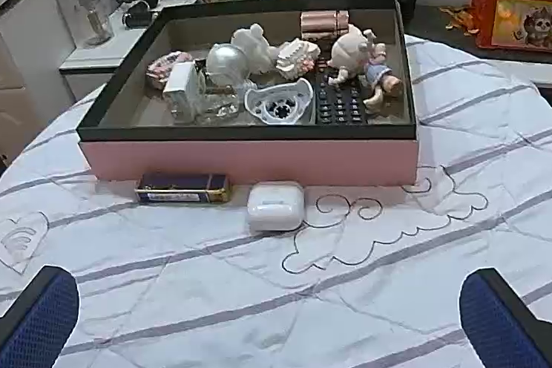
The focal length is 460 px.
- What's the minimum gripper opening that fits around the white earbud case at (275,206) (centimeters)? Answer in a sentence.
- The real-world width of the white earbud case at (275,206) is close to 4 cm.
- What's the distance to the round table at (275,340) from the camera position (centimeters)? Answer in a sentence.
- The round table at (275,340) has a depth from the camera of 27 cm.
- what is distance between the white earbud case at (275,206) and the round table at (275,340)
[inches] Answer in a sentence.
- The actual distance between the white earbud case at (275,206) and the round table at (275,340) is close to 4 in.
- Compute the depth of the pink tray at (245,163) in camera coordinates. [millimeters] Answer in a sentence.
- From the lens, the pink tray at (245,163) is about 359 mm away.
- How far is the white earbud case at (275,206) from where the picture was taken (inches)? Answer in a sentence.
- The estimated depth of the white earbud case at (275,206) from the camera is 13 in.
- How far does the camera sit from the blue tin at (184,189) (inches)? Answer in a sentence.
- From the lens, the blue tin at (184,189) is about 14 in away.
